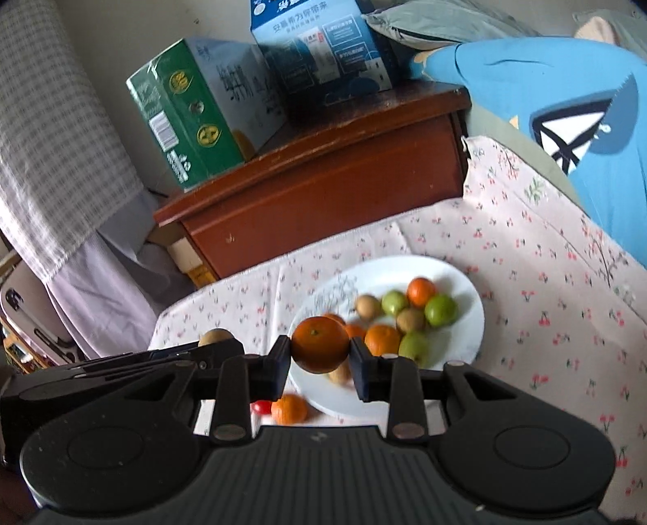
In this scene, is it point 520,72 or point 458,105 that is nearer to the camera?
point 520,72

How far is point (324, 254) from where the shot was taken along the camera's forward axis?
1.494 ft

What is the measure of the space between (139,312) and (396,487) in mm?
711

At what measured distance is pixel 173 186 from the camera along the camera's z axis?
2.706 ft

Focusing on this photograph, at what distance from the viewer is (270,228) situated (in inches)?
18.15

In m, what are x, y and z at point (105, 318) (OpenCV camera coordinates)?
(-0.515, 0.128, 0.576)

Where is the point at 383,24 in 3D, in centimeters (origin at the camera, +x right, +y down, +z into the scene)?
(9.9, -39.3, 37.8)

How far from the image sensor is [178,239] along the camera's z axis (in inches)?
26.47

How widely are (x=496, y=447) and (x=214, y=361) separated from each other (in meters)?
0.127

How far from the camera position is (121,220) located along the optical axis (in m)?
0.573

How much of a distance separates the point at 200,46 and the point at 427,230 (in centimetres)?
41.0

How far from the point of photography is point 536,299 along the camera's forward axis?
0.251 metres

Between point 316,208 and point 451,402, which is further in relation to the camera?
point 316,208

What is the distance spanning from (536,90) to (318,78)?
0.458 meters

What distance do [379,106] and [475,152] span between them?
145 millimetres

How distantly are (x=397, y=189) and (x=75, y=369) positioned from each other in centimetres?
43.0

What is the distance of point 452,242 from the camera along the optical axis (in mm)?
369

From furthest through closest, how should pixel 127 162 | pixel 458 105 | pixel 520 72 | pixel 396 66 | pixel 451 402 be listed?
pixel 127 162 → pixel 396 66 → pixel 458 105 → pixel 520 72 → pixel 451 402

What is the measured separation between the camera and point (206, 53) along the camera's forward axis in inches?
12.84

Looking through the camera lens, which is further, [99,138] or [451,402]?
[99,138]

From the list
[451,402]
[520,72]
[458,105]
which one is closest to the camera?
[451,402]

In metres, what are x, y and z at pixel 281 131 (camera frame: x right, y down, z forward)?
(-0.077, -0.241, 0.515)

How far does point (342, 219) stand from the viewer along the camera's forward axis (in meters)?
0.457
